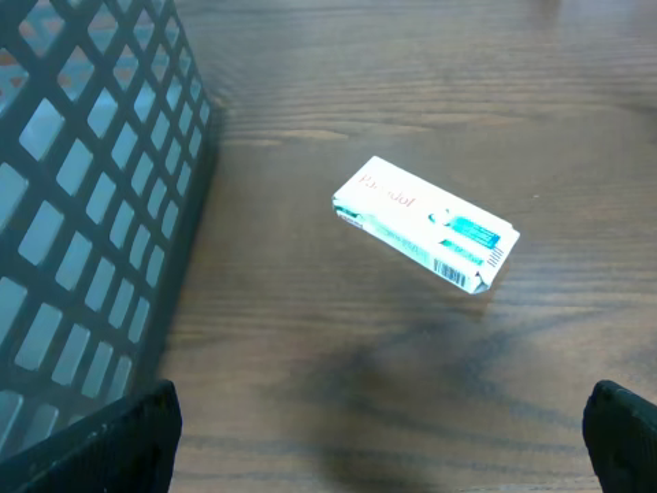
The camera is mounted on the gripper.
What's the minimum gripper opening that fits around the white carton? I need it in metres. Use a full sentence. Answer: The white carton is approximately 0.053 m in width.
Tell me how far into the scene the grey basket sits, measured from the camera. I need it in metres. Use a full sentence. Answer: Seen from the camera, the grey basket lies at a depth of 0.200 m.
